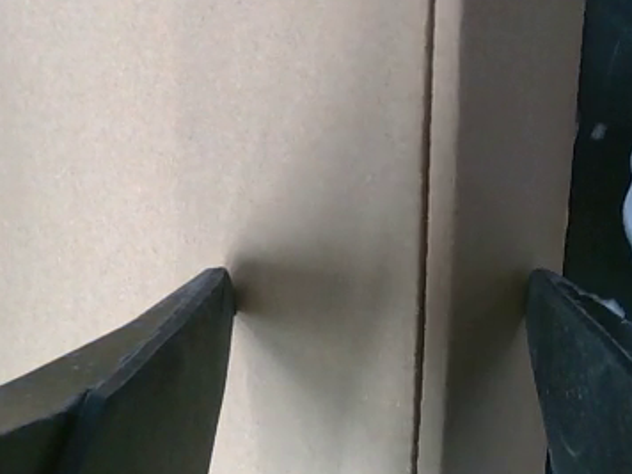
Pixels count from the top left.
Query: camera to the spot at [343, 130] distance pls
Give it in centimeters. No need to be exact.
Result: 12 cm
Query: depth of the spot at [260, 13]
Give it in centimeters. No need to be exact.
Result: 13 cm
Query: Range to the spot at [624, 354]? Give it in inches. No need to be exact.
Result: 4 in
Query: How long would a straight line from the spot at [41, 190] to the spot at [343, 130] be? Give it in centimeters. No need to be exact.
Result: 10 cm
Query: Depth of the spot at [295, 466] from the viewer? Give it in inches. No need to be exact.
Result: 6 in
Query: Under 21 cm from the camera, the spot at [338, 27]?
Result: Yes
